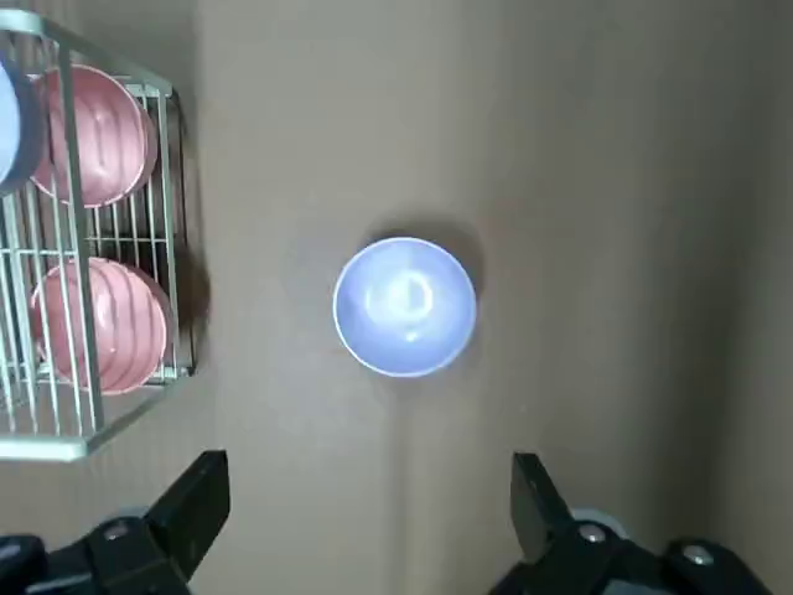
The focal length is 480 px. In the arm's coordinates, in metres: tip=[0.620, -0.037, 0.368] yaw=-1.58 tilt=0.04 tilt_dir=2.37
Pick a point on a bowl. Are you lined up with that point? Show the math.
Bowl: at (404, 305)
Going straight down, the gripper lands at: (406, 299)
Error right in the image ≈ -0.002 m
Error up in the image ≈ -0.006 m
Image right, in the arm's axes = (cos(yaw), sin(yaw)) = (cos(-1.58), sin(-1.58)) = (-0.009, -1.000)
Image up, in the arm's axes = (-sin(yaw), cos(yaw)) = (1.000, -0.009)
Move = error right × image right + error up × image up = -0.002 × (-0.009, -1.000) + (-0.006) × (1.000, -0.009) = (-0.006, 0.002) m
Goal = tip + move = (0.620, -0.037) + (-0.006, 0.002) = (0.614, -0.035) m
Distance to move = √((-0.006)² + 0.002²) = 0.006 m
Lined up (within 0.02 m)? 0.006 < 0.02, so yes
